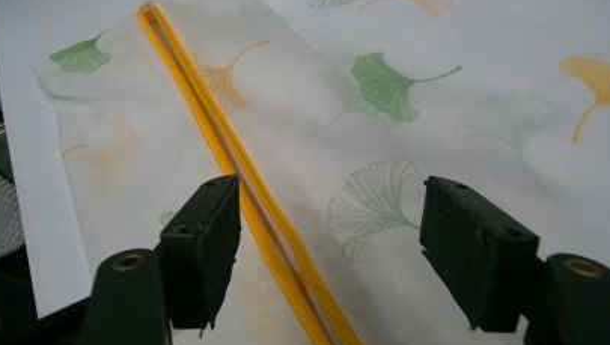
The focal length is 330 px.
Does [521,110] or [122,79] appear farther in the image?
[122,79]

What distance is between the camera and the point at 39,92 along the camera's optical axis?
0.216m

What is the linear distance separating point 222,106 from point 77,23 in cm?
16.1

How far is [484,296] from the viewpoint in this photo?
2.72 inches

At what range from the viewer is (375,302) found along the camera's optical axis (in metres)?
0.131

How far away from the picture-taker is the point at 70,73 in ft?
0.683

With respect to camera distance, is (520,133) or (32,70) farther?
(32,70)

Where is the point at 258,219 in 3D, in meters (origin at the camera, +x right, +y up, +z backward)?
(-0.022, -0.022, -0.152)

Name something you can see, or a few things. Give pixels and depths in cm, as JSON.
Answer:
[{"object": "zipper", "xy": [207, 121], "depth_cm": 18.0}]

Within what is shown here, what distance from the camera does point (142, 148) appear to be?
7.05 inches

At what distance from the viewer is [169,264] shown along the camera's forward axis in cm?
6.7

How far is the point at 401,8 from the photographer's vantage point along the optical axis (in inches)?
8.43

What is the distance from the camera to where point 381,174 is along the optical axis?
15.8 cm

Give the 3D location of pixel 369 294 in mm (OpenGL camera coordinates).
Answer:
(26, -49, -133)

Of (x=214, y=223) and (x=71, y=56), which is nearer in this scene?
(x=214, y=223)

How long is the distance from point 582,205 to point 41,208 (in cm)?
26.5

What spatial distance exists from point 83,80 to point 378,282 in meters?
0.212

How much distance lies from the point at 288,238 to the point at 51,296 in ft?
0.375
